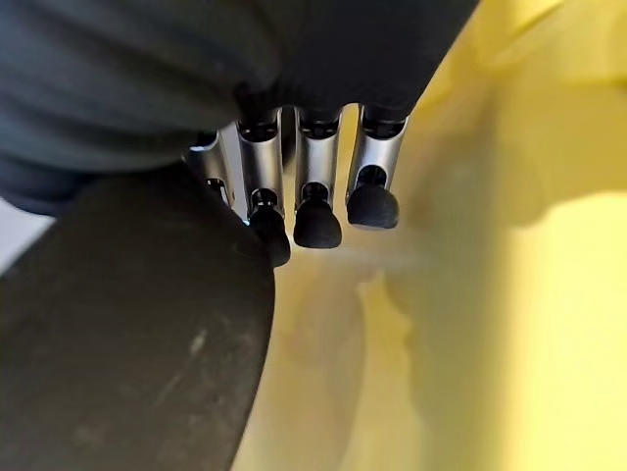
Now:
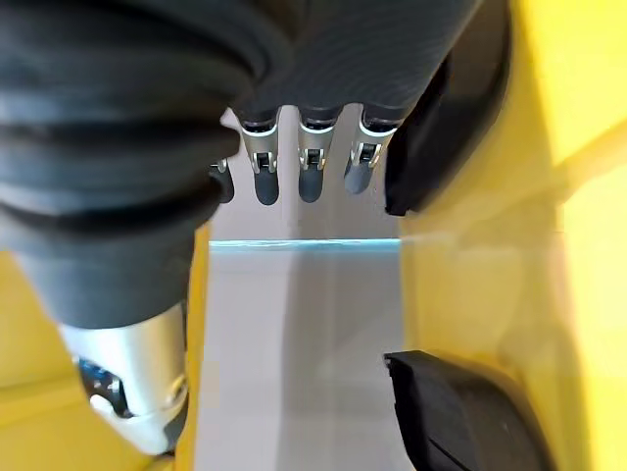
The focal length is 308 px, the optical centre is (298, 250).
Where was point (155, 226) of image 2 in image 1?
on the gripper
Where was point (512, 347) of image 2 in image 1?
out of view
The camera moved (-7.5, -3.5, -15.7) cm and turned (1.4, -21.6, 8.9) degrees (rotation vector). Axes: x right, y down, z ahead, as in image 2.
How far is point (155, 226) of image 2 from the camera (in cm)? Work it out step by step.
Match in image 1: it moves with the camera, so can't triangulate
Depth ≈ 6.6 cm
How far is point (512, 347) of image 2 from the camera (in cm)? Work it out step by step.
Match in image 1: out of view, so can't triangulate
Depth ≈ 12.8 cm
